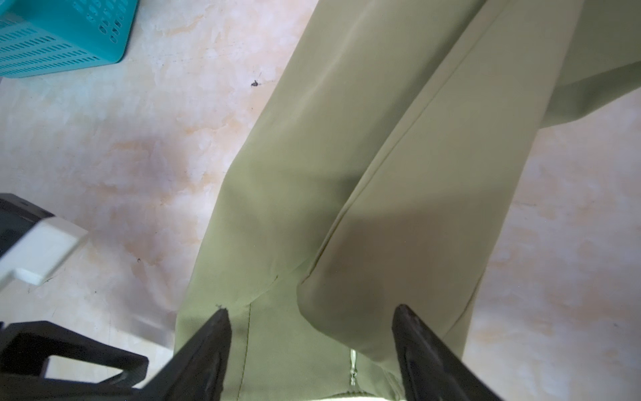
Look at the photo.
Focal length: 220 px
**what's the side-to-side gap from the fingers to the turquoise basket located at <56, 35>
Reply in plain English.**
272 mm to the left, approximately.

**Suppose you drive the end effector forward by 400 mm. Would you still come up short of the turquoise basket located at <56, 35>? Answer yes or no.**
No

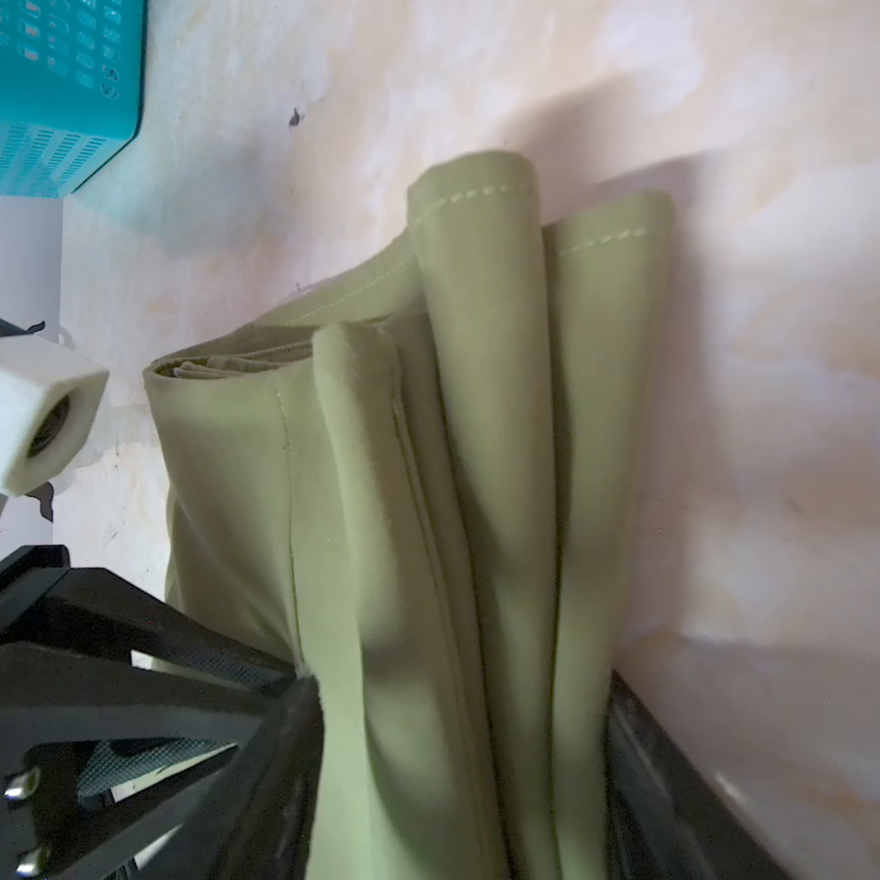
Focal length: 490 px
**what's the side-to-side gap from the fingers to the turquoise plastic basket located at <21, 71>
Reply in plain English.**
235 mm to the left, approximately.

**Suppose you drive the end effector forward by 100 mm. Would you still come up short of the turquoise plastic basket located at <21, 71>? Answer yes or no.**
Yes

